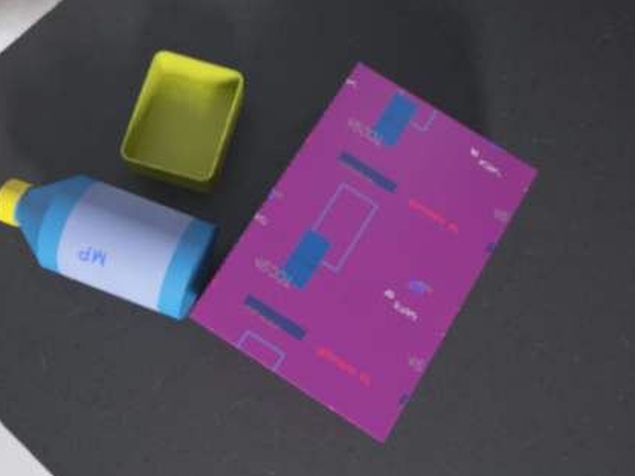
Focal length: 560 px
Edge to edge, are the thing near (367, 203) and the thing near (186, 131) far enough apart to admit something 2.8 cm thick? Yep
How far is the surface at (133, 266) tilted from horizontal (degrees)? 24 degrees
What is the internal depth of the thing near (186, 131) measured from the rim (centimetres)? 2.9 cm
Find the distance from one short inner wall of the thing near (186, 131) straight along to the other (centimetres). 8.6 cm
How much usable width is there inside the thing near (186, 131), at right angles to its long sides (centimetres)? 6.5 cm
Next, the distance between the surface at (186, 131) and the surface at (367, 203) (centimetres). 16.2 cm
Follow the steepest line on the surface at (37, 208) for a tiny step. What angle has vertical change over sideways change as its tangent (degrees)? 37 degrees
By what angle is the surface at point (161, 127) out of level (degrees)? 0 degrees
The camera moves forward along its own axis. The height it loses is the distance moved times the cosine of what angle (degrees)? 13 degrees
